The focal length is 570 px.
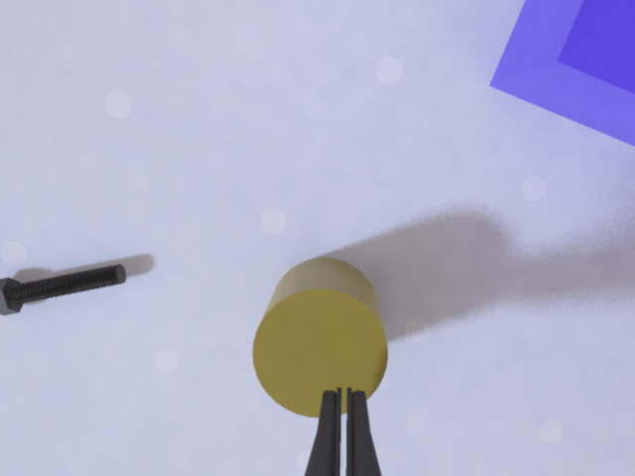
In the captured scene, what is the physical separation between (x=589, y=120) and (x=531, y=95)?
15 millimetres

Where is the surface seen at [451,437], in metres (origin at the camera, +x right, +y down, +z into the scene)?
(0.035, 0.052, 0.148)

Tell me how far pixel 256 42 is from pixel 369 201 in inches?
1.79

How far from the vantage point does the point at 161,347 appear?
0.147 metres

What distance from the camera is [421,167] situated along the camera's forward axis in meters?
0.137

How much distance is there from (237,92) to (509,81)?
61 mm

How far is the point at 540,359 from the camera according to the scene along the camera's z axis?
0.144 m

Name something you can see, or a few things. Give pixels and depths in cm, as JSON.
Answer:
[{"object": "bolt", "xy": [19, 294], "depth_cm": 14.0}, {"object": "cylinder", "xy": [319, 336], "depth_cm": 11.3}]

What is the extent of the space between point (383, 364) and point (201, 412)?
0.059 metres

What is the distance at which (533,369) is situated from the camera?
14.4cm

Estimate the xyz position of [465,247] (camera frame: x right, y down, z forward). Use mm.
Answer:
(37, 2, 140)

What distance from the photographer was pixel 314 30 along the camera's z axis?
0.132 m

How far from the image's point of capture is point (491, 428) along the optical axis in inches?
5.80

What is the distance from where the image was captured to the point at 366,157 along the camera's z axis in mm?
137

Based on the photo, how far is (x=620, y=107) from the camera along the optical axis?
103 mm
